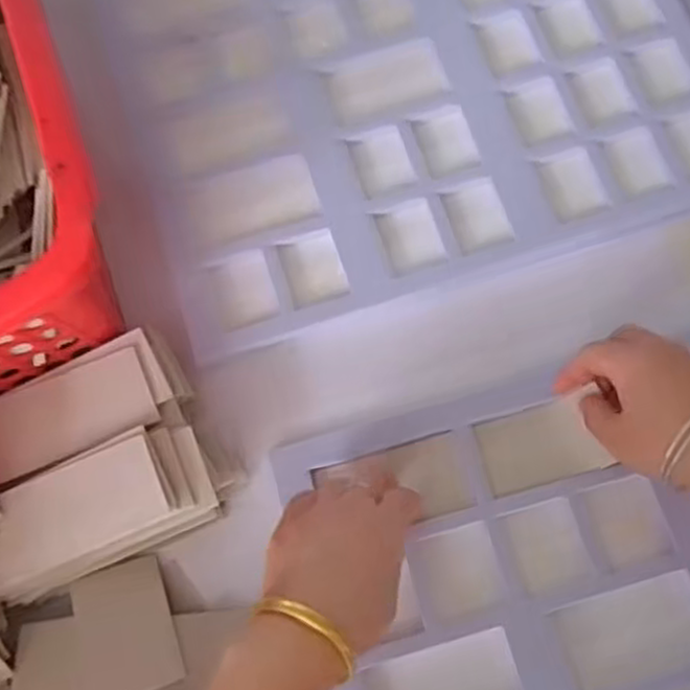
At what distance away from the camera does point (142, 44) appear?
65.6 centimetres

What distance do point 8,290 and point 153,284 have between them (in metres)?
0.192

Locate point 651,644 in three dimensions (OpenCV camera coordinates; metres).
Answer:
(0.187, 0.183, 0.453)

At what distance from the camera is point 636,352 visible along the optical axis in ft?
1.480

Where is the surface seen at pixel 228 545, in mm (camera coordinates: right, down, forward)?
(-76, 132, 513)

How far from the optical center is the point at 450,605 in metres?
0.474

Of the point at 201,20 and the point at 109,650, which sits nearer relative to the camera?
the point at 109,650

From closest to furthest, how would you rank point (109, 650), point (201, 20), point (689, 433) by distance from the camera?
point (689, 433), point (109, 650), point (201, 20)

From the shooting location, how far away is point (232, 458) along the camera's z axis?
527 mm

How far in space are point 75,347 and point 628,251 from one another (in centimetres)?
37.5

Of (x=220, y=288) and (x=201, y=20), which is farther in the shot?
(x=201, y=20)

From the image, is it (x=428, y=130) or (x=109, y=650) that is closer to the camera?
(x=109, y=650)

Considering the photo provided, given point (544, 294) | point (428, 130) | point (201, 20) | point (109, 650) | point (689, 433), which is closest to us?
point (689, 433)

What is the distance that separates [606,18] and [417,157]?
18.6cm

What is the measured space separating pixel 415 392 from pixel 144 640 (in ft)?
0.762

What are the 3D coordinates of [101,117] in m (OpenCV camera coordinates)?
(-0.184, -0.172, 0.637)

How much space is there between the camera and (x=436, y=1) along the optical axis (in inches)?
24.79

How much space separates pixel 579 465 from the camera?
0.504m

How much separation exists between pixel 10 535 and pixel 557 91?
1.581ft

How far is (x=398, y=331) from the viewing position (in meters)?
0.545

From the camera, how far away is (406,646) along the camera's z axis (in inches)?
18.35

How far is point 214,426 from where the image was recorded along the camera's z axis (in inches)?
20.97

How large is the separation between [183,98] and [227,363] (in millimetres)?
221
